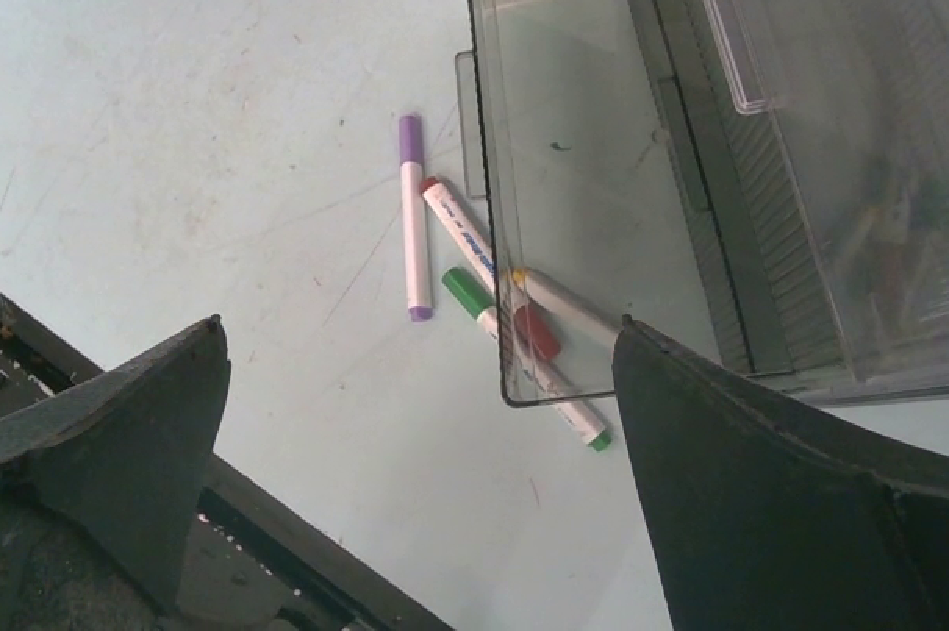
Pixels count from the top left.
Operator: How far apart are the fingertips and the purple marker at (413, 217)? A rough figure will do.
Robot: approximately 0.24 m
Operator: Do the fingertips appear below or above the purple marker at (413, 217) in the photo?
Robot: below
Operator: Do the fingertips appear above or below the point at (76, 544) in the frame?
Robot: above
